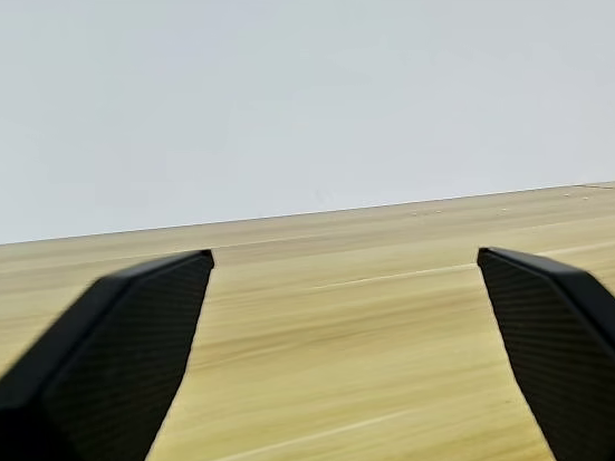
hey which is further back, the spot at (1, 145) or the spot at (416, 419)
The spot at (1, 145).

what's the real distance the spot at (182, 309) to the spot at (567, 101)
86.4 centimeters.

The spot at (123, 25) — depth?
53.7 centimeters.

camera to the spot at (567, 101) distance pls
68.4 centimeters.

